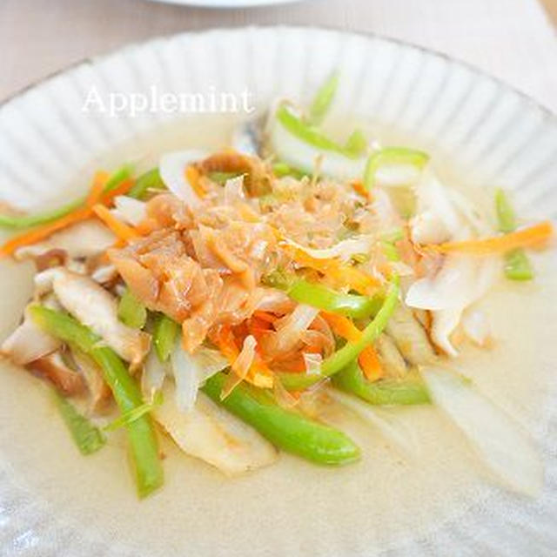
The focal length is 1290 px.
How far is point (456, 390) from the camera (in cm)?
38.0
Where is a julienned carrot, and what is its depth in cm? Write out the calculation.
Location: (499, 241)
Opposite edges: (422, 246), (553, 231)
Span in the image = √((553 − 422)² + (246 − 231)²) = 132 px
True span ≈ 4.2 cm
Depth = focal length × true span / span in the image = 1290 × 4.2 / 132 = 41.0 cm
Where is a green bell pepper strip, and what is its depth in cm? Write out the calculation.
Location: (118, 391)
Opposite edges: (42, 305), (162, 483)
Span in the image = √((162 − 42)² + (483 − 305)²) = 215 px
True span ≈ 6.2 cm
Depth = focal length × true span / span in the image = 1290 × 6.2 / 215 = 37.2 cm
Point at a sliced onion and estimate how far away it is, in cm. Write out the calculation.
Location: (487, 431)
Opposite edges: (428, 367), (540, 489)
Span in the image = √((540 − 428)² + (489 − 367)²) = 166 px
True span ≈ 4.7 cm
Depth = focal length × true span / span in the image = 1290 × 4.7 / 166 = 36.5 cm
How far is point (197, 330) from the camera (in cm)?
37.1
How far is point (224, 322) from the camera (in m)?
0.375
